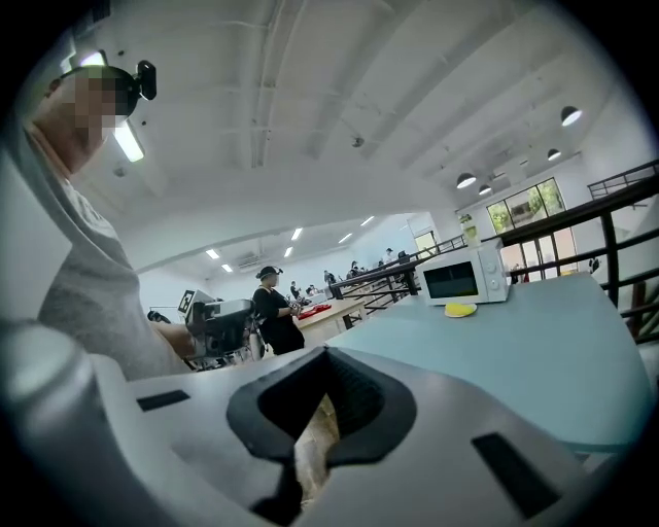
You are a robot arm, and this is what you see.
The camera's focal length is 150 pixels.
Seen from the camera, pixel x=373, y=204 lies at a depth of 3.31 metres.
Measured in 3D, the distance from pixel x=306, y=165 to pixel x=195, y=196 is 2.12 metres.
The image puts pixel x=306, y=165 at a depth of 2.76 metres.
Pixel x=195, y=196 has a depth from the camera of 1.95 metres.
